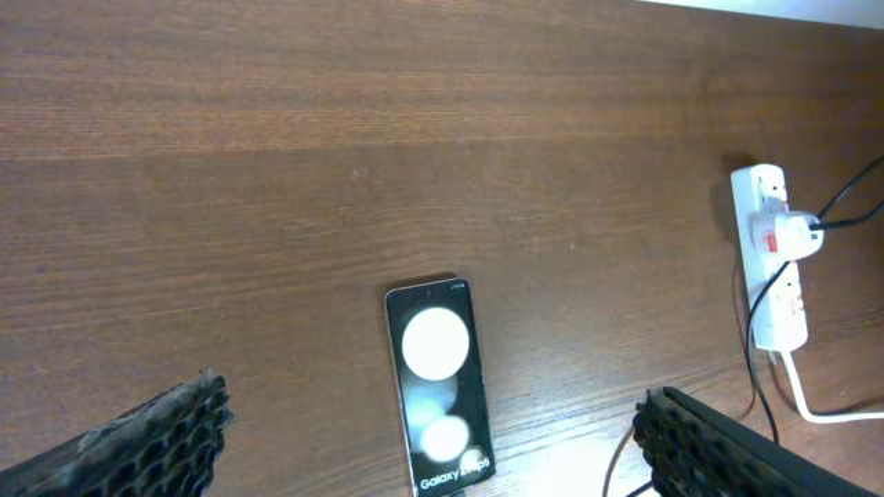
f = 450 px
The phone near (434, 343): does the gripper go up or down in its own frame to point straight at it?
down
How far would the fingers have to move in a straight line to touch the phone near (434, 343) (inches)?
10.2
